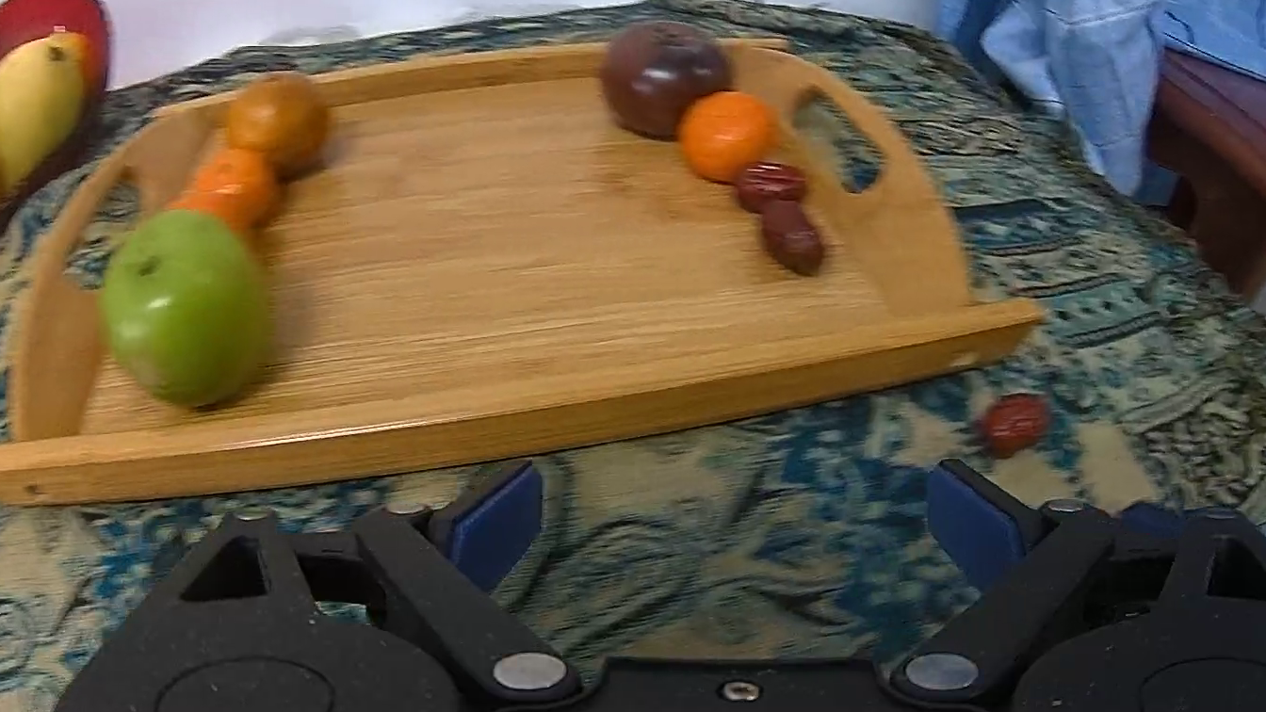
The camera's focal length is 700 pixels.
Input: Work out how far the dark purple fruit at [661, 67] is from the camera's viewpoint. (in cm)
Output: 30.2
Input: Depth to the tangerine at [730, 127], please. (in cm)
Output: 28.5
Input: Check whether the width of the tangerine at [730, 127] is under 5.3 centimetres. Write 1 for yes and 0 for no.
Output: 1
Input: In terms of depth, which comes first from the camera: the green apple at [186, 314] or the wooden tray at [495, 271]?
Output: green apple
